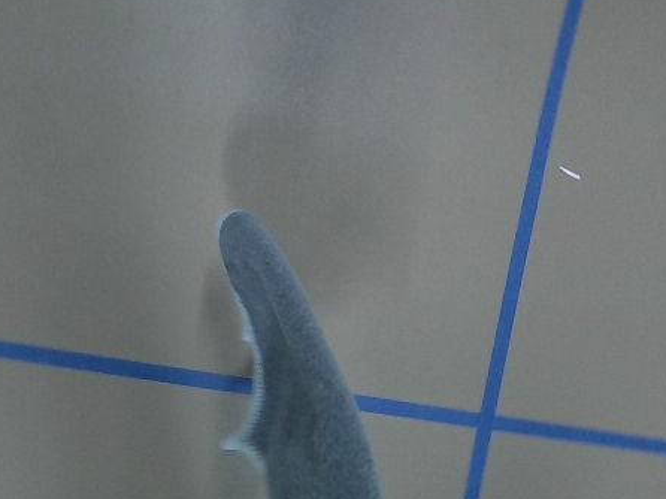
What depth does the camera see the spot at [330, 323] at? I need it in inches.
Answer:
16.4in
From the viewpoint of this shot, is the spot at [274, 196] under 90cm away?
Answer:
yes
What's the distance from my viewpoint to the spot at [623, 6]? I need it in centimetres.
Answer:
42.9cm
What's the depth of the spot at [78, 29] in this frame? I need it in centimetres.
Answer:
38.7cm
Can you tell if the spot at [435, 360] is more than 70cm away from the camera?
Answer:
no
